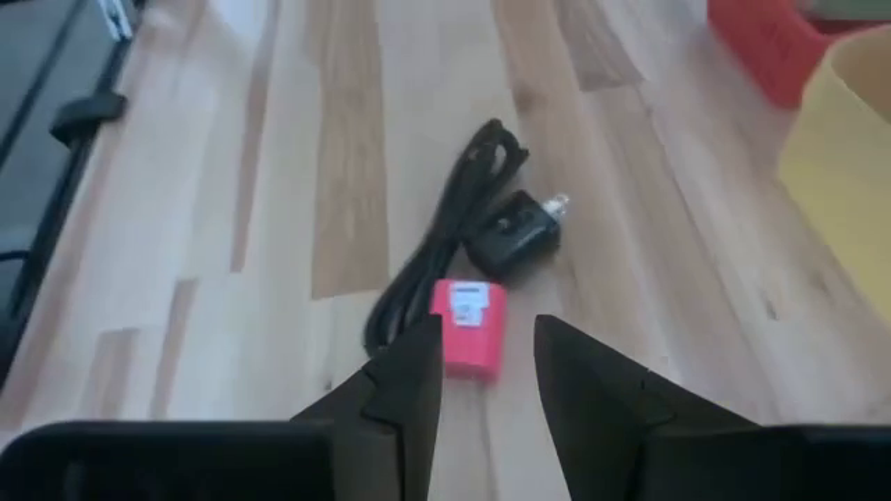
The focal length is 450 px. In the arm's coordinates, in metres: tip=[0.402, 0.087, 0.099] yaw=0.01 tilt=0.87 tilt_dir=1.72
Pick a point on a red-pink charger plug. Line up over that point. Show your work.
Red-pink charger plug: pixel (468, 301)
Going straight down, the gripper lands at: (509, 410)
Error right in the image ≈ -0.015 m
Error up in the image ≈ 0.041 m
Image right, in the arm's axes = (cos(yaw), sin(yaw)) = (cos(0.01), sin(0.01)) = (1.000, 0.010)
Image up, in the arm's axes = (-sin(yaw), cos(yaw)) = (-0.010, 1.000)
Move = error right · image right + error up · image up = -0.015 · (1.000, 0.010) + 0.041 · (-0.010, 1.000) = (-0.015, 0.041) m
New position = tip + move = (0.402, 0.087) + (-0.015, 0.041) = (0.387, 0.128) m
Distance to move = √((-0.015)² + 0.041²) = 0.044 m
Lined up to begin with (within 0.02 m)? 0.044 ≥ 0.02, so no
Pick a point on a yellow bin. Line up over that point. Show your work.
Yellow bin: pixel (837, 155)
Going straight down, the gripper lands at: (509, 410)
Error right in the image ≈ 0.149 m
Error up in the image ≈ 0.096 m
Image right, in the arm's axes = (cos(yaw), sin(yaw)) = (cos(0.01), sin(0.01)) = (1.000, 0.010)
Image up, in the arm's axes = (-sin(yaw), cos(yaw)) = (-0.010, 1.000)
Move = error right · image right + error up · image up = 0.149 · (1.000, 0.010) + 0.096 · (-0.010, 1.000) = (0.148, 0.097) m
New position = tip + move = (0.402, 0.087) + (0.148, 0.097) = (0.550, 0.184) m
Distance to move = √(0.148² + 0.097²) = 0.177 m
Lined up to begin with (within 0.02 m)? 0.177 ≥ 0.02, so no
